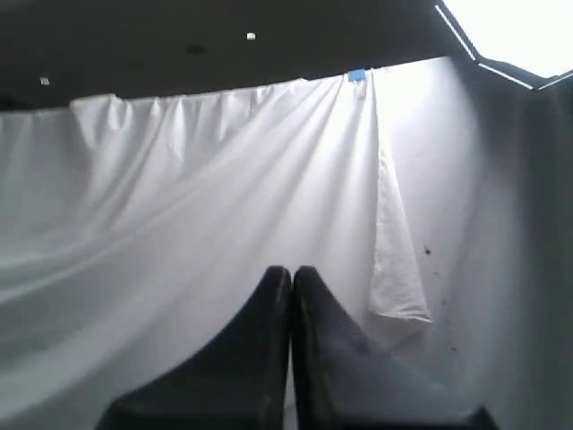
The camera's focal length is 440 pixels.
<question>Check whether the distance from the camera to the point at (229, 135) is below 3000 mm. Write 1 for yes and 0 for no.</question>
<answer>1</answer>
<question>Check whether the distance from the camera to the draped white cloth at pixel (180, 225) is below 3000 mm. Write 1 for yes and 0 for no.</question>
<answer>1</answer>
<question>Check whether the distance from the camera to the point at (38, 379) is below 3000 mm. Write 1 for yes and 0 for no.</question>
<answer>1</answer>
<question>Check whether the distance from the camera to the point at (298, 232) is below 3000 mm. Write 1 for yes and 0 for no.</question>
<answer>1</answer>
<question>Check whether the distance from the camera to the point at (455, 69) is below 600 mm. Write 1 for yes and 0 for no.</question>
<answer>0</answer>
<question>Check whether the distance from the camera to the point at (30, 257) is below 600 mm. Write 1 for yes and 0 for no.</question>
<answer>0</answer>
